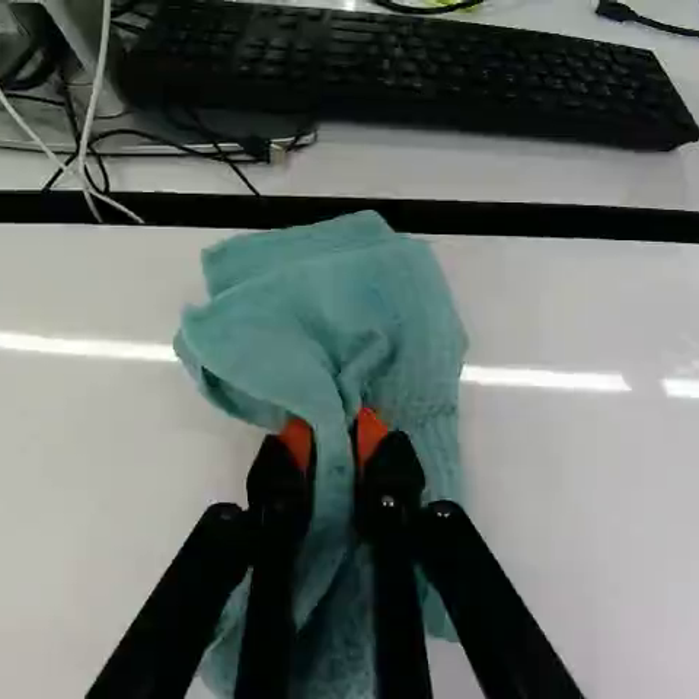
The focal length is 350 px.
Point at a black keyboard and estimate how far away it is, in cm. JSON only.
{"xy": [407, 70], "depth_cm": 26.1}
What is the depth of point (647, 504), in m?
0.195
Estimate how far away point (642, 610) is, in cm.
17.8
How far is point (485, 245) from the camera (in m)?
0.253
